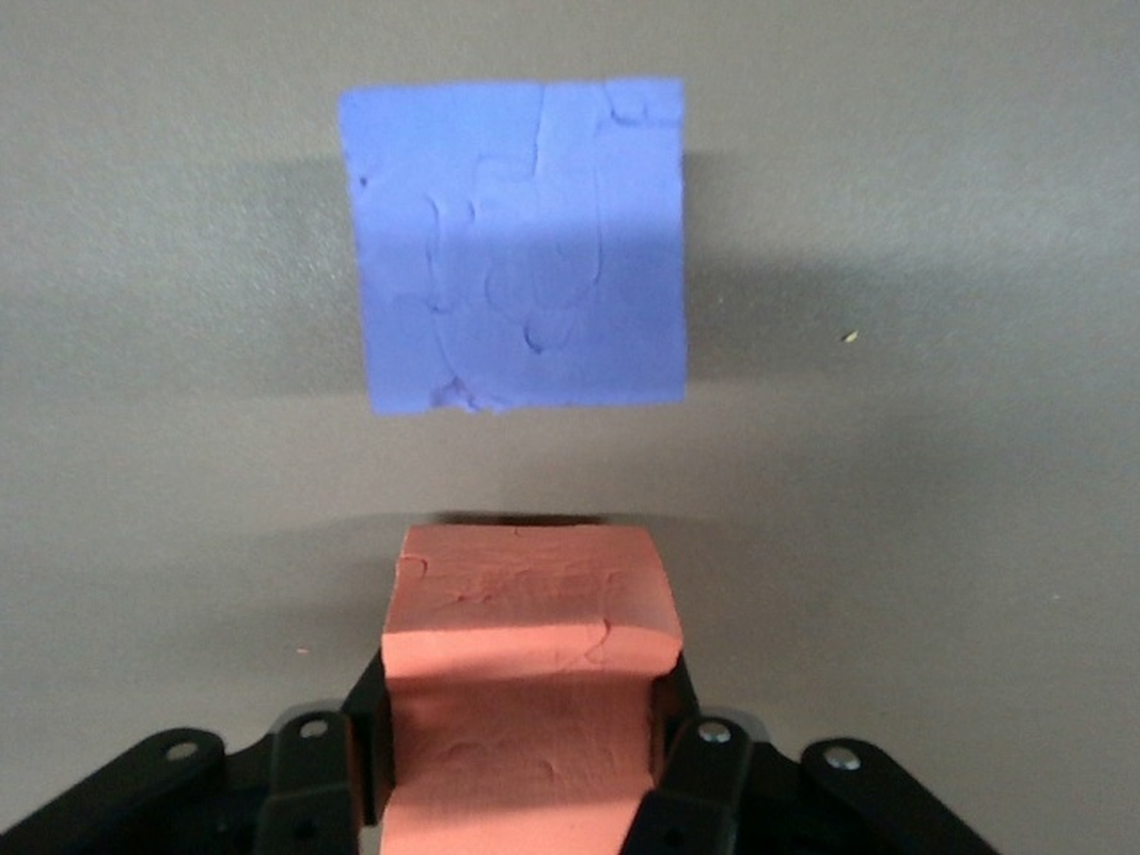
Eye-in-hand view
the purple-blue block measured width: 59 mm
